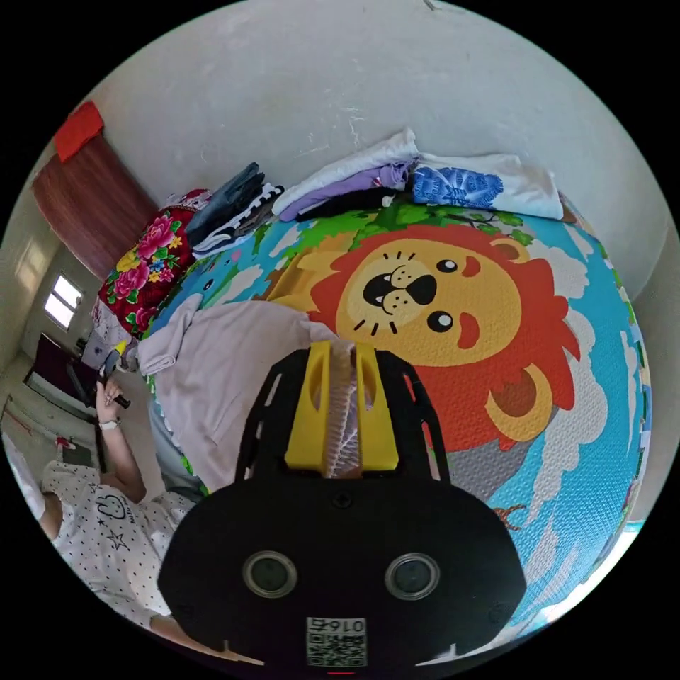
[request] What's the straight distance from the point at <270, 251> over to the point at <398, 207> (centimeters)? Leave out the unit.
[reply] 45.4
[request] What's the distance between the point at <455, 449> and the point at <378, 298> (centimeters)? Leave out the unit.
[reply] 27.8
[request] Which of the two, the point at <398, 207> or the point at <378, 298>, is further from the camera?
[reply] point at <398, 207>
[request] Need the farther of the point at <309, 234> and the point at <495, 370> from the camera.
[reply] point at <309, 234>
